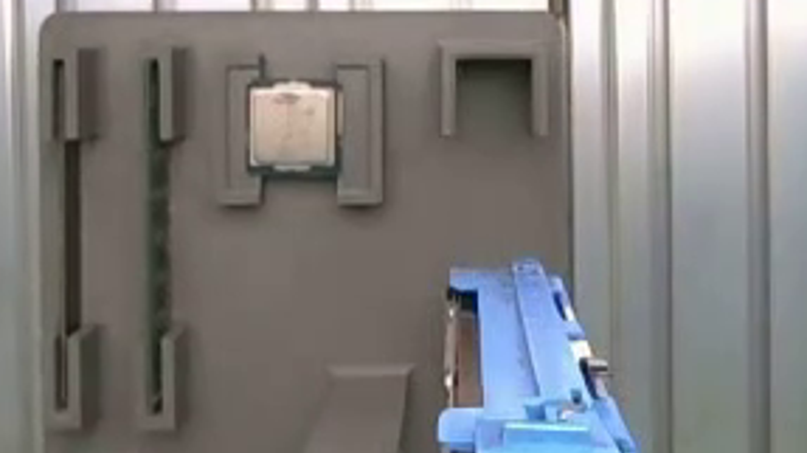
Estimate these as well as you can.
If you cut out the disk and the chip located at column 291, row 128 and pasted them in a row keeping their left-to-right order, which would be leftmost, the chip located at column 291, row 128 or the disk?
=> the chip
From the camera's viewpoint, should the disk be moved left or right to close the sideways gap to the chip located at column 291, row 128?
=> left
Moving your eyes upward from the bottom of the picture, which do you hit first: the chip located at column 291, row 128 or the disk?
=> the disk
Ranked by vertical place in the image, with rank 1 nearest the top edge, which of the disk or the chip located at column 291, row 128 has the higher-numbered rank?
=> the disk
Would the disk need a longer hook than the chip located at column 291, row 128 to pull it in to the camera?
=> no
